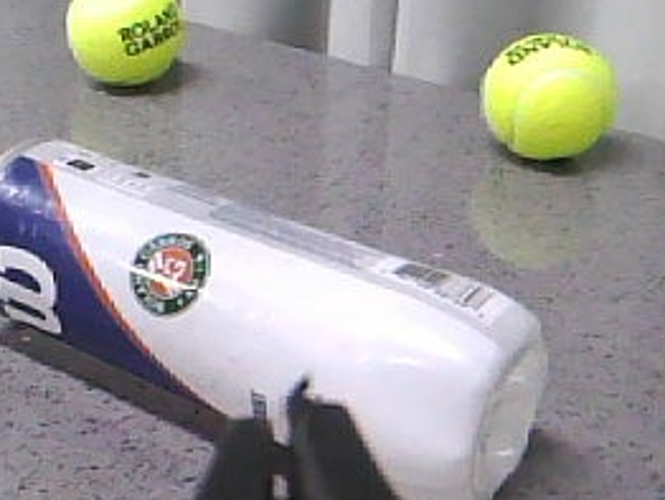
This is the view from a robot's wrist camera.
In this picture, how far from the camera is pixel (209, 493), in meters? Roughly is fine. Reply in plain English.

Seen from the camera, pixel (209, 493) lies at a depth of 0.10 meters.

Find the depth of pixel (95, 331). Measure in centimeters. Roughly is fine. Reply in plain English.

Pixel (95, 331) sits 44 centimeters from the camera.

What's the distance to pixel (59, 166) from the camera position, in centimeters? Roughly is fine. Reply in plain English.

From where the picture was taken, pixel (59, 166) is about 46 centimeters away.

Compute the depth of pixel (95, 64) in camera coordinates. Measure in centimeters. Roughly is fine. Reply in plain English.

Looking through the camera, pixel (95, 64) is about 71 centimeters away.

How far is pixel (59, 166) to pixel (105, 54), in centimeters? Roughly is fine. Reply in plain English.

The real-world distance between pixel (59, 166) and pixel (105, 54) is approximately 25 centimeters.

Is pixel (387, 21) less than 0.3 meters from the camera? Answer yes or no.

No

